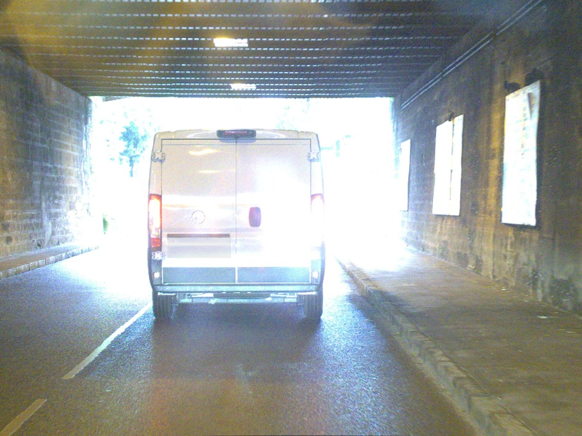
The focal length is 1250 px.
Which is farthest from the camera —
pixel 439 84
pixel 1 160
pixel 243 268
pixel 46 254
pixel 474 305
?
pixel 439 84

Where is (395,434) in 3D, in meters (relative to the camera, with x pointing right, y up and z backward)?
(0.66, -1.34, -7.81)

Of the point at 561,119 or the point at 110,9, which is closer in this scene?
the point at 561,119

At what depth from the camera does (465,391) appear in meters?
8.93

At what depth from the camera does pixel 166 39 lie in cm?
2531

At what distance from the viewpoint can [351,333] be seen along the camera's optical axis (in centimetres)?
1310

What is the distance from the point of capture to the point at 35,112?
26.8 meters

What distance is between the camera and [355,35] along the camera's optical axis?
23747 mm

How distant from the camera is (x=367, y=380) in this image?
9989mm

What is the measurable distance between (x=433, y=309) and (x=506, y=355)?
12.6ft

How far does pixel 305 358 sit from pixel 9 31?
14.6m

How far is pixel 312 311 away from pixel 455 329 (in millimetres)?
2299

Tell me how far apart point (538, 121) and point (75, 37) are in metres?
12.2

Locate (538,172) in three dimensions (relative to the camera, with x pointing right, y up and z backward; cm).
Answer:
(320, 59, -1606)

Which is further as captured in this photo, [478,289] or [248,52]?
[248,52]

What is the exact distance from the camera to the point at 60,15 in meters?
22.3

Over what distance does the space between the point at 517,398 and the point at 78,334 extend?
601 centimetres

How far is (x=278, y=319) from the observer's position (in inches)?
569

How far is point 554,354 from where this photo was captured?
10.5 metres

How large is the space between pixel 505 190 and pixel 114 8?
726 centimetres

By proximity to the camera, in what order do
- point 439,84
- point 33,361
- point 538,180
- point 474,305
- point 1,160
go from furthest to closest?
point 439,84 → point 1,160 → point 538,180 → point 474,305 → point 33,361

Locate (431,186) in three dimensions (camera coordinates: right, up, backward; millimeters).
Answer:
(3233, 723, -28612)

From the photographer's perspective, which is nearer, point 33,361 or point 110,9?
point 33,361
